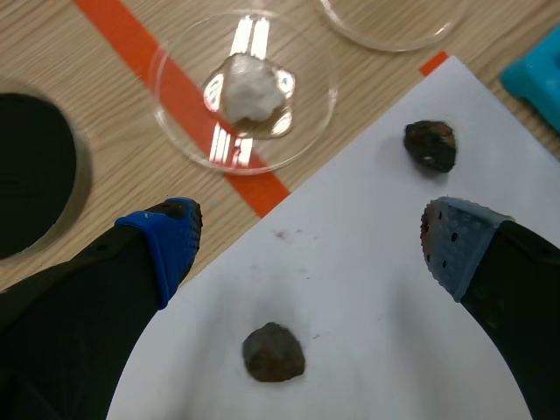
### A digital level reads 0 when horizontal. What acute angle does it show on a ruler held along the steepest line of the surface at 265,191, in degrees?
0

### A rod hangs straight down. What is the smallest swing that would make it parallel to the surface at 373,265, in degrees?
90

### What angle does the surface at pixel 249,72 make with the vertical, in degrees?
80

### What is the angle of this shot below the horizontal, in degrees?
80

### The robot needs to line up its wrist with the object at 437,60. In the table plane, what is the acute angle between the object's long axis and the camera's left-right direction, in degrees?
42

